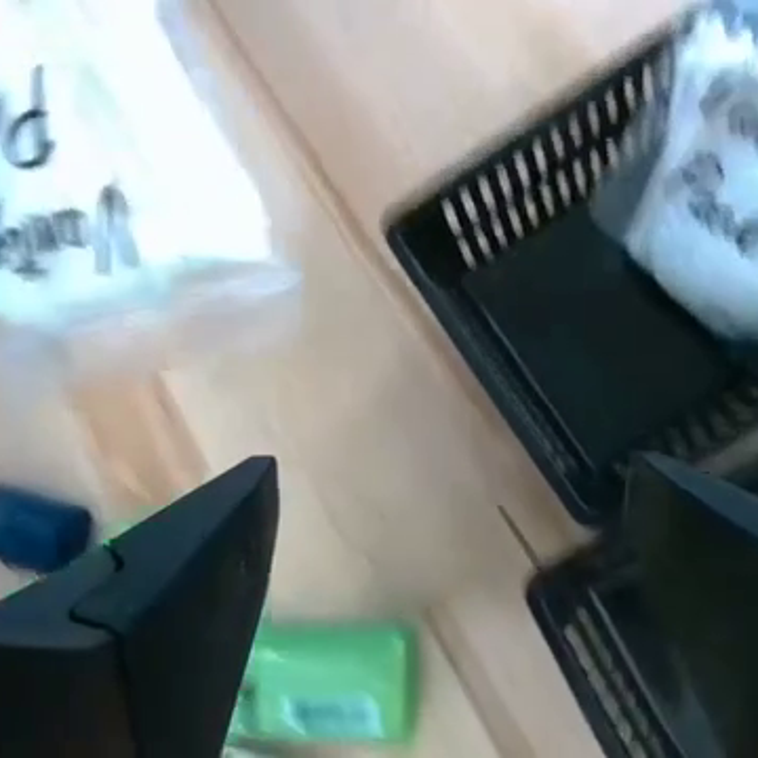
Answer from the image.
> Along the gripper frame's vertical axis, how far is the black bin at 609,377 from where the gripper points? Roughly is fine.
3 centimetres down
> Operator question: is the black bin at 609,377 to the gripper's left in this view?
no
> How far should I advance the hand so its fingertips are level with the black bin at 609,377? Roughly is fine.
13 centimetres
